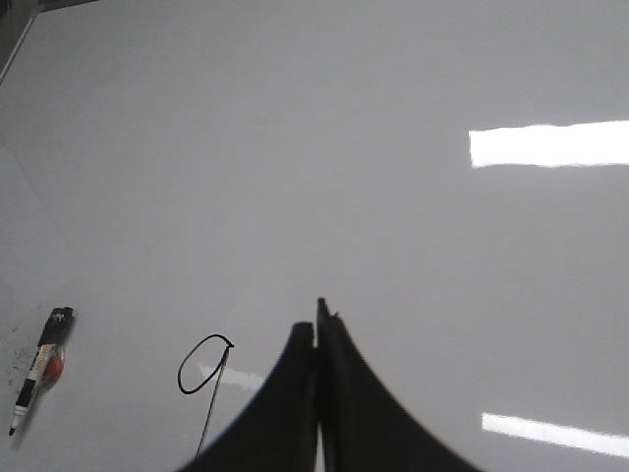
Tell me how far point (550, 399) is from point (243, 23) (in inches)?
23.71

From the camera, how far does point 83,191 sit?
67.1cm

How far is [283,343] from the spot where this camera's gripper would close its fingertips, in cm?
37.2

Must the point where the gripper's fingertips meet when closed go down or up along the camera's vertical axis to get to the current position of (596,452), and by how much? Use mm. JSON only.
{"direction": "down", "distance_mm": 127}

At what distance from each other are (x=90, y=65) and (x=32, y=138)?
0.488 feet

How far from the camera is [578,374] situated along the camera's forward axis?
36.4 centimetres

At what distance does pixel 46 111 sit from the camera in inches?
30.98

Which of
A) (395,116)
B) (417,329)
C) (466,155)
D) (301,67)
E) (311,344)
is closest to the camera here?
(311,344)

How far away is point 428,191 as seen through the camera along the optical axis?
0.481 metres

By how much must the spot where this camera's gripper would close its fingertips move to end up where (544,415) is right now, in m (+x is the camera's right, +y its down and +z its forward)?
(0.170, 0.109, 0.245)

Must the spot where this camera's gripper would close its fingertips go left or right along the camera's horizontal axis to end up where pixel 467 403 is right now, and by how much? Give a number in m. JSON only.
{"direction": "right", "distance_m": 0.120}

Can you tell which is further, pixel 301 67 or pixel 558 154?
pixel 301 67

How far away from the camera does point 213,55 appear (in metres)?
0.692

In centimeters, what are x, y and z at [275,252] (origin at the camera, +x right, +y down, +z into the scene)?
(-3.9, 3.0, 52.2)

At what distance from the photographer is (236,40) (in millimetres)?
687

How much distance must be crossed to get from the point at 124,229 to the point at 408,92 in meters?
0.384

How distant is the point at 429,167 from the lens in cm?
49.1

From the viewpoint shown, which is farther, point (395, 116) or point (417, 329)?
point (395, 116)

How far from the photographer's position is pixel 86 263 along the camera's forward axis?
61.3cm

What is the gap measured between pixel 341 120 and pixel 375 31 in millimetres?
127

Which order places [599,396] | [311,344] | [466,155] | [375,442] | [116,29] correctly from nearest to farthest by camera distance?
[375,442] → [311,344] → [599,396] → [466,155] → [116,29]

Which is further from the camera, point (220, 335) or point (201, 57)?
point (201, 57)

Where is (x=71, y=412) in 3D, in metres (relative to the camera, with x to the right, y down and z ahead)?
(-0.262, 0.205, 0.534)

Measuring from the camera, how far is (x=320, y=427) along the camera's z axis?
0.295ft

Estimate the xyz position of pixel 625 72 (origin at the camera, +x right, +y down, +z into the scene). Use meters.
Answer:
(0.292, -0.142, 0.454)

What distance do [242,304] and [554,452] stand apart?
30.7 cm

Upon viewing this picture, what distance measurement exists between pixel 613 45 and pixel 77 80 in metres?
0.747
